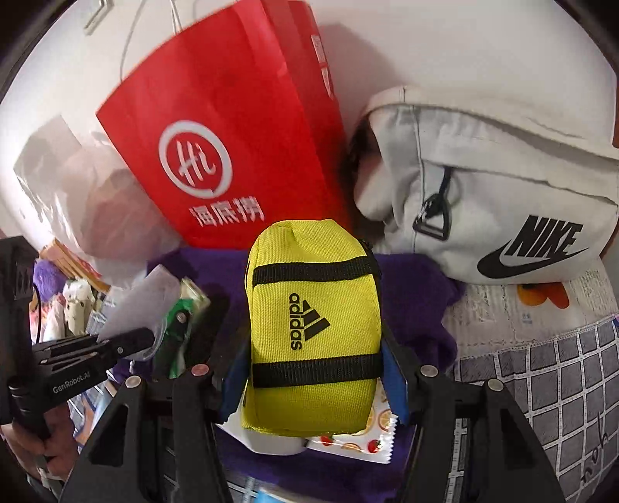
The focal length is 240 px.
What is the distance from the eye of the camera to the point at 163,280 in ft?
0.560

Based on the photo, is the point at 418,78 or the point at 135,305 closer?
the point at 135,305

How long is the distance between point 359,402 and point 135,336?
0.175 metres

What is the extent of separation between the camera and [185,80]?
122 millimetres

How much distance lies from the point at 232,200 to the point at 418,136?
0.574 ft

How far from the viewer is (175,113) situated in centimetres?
14.5

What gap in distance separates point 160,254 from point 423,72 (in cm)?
41.8

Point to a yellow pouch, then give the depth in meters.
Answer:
[313,321], 0.099 meters

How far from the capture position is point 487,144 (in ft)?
0.405

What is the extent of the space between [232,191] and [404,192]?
15.6 cm

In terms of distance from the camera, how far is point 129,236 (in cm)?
25.9

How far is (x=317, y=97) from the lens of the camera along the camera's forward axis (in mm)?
160

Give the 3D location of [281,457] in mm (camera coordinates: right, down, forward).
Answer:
(-27, 160, 148)

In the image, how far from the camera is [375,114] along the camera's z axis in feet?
0.515

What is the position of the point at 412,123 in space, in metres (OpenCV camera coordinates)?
(0.073, -0.104, 0.145)

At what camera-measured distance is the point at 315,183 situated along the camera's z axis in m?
0.189

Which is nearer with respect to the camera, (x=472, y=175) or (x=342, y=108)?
(x=472, y=175)

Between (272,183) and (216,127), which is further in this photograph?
(272,183)
